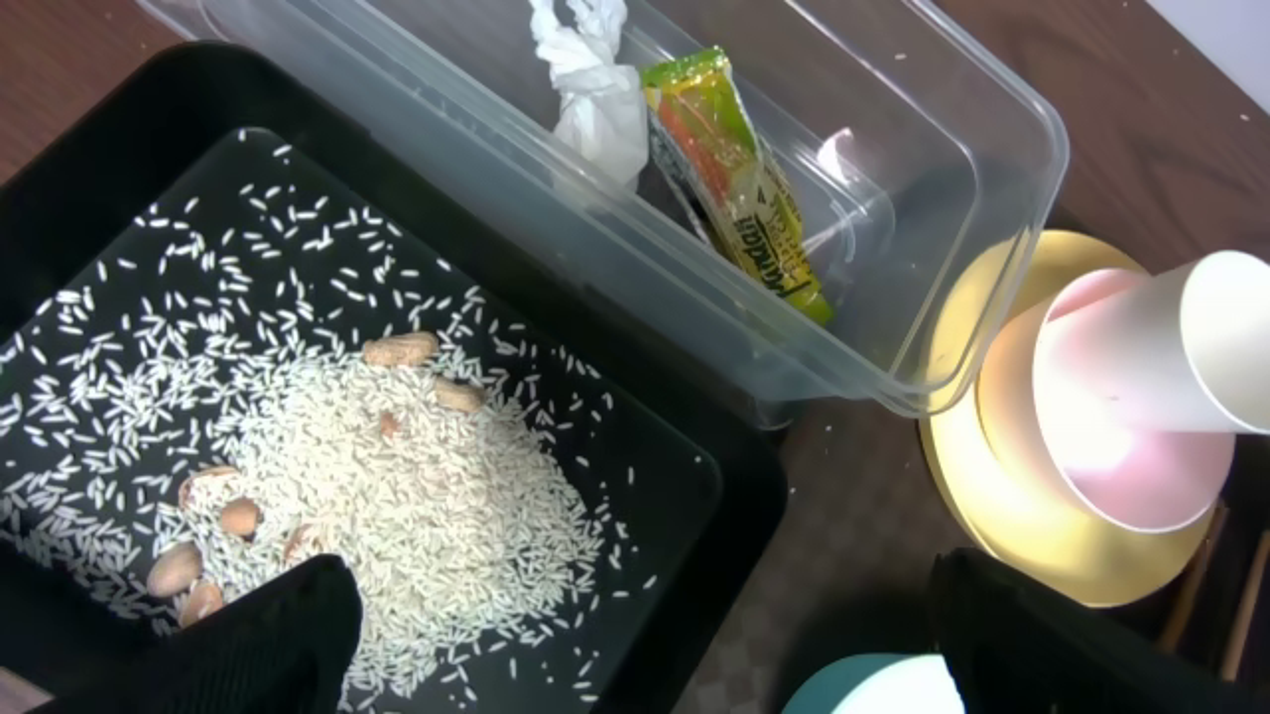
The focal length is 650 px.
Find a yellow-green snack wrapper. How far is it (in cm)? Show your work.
Pixel: (711, 155)
Edge pixels: (692, 217), (782, 172)
Size in the image = √((782 - 692)² + (217 - 172)²) = 101 px
Physical size ≈ 4.5 cm
Distance from the camera = focal length · physical size / size in the image = 650 · 4.5 / 101 = 29.0 cm
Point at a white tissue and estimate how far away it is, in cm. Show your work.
Pixel: (602, 127)
Edge pixels: (561, 98), (637, 82)
Size in the image = √((637 - 561)² + (98 - 82)²) = 78 px
Physical size ≈ 3.2 cm
Distance from the camera = focal length · physical size / size in the image = 650 · 3.2 / 78 = 26.7 cm
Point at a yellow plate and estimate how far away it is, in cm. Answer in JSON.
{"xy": [1104, 564], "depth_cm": 31.3}
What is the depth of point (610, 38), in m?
0.26
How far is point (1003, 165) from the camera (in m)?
0.24
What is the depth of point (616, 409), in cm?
27.1
